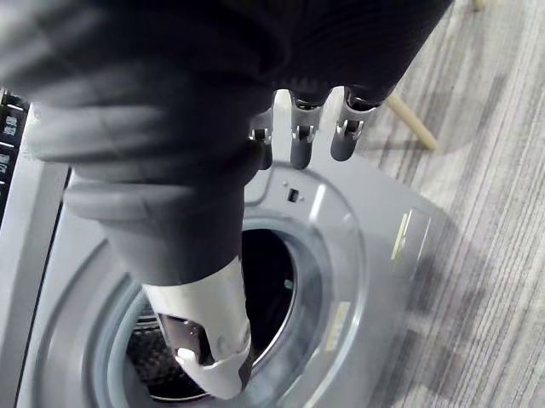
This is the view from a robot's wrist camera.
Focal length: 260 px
Q: What's the range from the camera to the spot at (250, 142) in centimeters?
A: About 6.0 cm
Q: Any idea how far the spot at (250, 142) is from the spot at (507, 364) in centimeters?
A: About 66.3 cm
Q: So how far away from us is the spot at (261, 181) in this picture in centimeters?
A: About 30.9 cm
Q: What distance separates the spot at (423, 369) from the camera in centimeters?
A: About 55.6 cm
Q: Camera-to-spot at (210, 311) range in centimeters?
A: About 6.4 cm
Q: What distance is there between the spot at (83, 225) and the spot at (479, 372) in centimeters?
A: About 69.0 cm
Q: How far back from the lens is the spot at (507, 364) in centimeters?
A: About 45.6 cm
